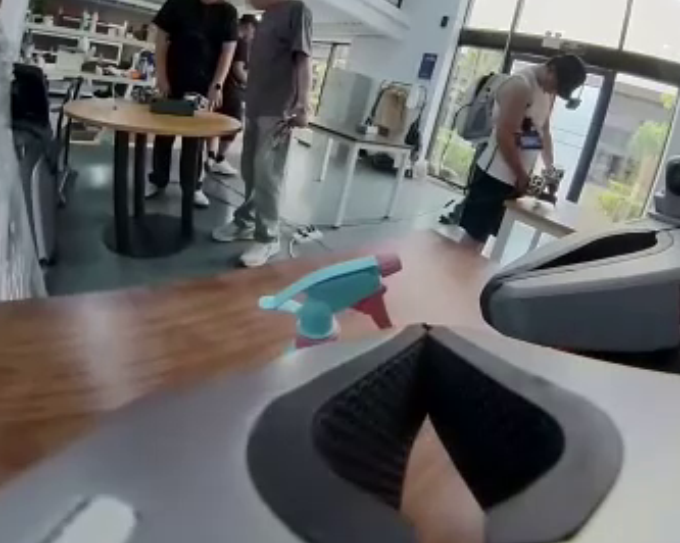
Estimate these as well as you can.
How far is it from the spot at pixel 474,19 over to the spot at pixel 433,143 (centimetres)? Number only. 225.4
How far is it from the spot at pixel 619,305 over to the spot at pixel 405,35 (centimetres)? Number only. 576.7
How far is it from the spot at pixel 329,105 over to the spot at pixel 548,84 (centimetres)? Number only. 464.8
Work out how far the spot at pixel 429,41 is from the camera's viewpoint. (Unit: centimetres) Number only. 387.7
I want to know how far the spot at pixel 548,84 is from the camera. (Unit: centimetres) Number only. 114.2
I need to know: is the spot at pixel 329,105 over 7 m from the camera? nope
